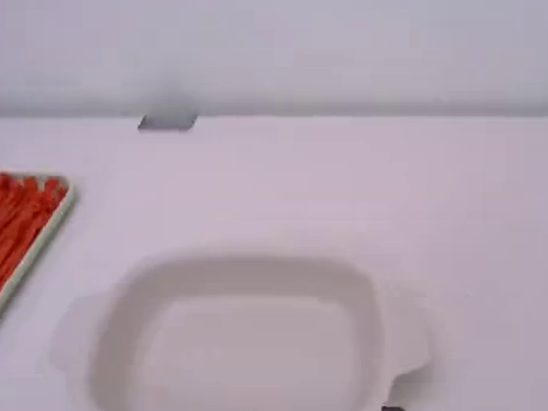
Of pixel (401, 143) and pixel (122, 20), pixel (401, 143) is lower.
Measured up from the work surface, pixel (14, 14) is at 108 millimetres.
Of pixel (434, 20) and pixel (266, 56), pixel (266, 56) is lower.
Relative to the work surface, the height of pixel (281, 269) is 22 millimetres.
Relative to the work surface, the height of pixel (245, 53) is 63 millimetres.
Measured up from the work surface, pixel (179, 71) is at 43 millimetres.
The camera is 286 millimetres above the work surface.
